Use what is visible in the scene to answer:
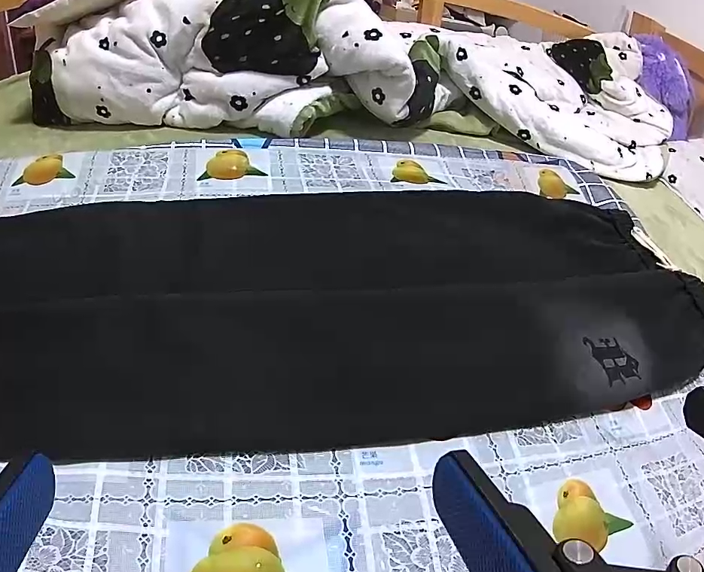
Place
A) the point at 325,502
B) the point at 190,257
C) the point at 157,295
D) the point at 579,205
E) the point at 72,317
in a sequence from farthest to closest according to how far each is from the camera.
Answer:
the point at 579,205
the point at 190,257
the point at 157,295
the point at 72,317
the point at 325,502

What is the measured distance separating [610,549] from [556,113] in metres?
0.773

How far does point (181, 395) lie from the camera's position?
0.963 feet

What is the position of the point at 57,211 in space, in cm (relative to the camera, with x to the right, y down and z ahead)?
(-31.1, -8.7, 42.4)

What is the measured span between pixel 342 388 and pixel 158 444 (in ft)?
0.439

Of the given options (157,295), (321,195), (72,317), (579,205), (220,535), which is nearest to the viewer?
(220,535)

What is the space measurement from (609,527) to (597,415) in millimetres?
113

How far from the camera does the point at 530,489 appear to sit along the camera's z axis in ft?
0.983

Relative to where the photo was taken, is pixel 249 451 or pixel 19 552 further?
pixel 249 451

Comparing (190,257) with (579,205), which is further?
(579,205)

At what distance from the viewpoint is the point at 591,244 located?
563mm

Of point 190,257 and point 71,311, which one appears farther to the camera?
point 190,257

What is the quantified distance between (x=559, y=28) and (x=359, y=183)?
3.448 ft

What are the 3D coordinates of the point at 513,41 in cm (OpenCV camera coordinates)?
(46.8, -64.9, 107.8)

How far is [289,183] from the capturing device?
1.826ft

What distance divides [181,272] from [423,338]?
215mm

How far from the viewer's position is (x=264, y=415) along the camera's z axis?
0.301 m

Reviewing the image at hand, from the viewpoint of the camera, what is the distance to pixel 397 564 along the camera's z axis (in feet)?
0.804

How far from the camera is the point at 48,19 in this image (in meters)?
0.527

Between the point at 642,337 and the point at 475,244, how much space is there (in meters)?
0.217

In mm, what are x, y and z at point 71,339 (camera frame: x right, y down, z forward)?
(-208, 39, 300)

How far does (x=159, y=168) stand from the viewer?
53.7 centimetres

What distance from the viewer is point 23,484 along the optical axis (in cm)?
7.6
